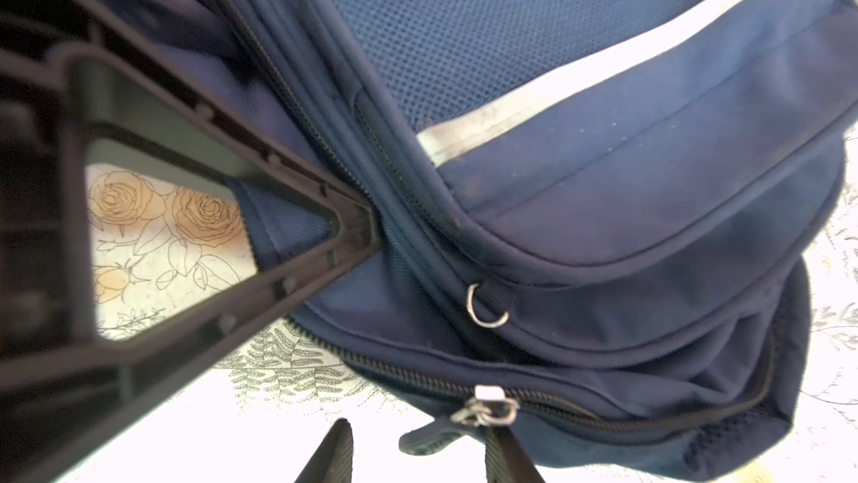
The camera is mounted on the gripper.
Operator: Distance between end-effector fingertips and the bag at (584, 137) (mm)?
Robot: About 99mm.
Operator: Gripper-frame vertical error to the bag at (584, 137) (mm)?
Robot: 73mm up.
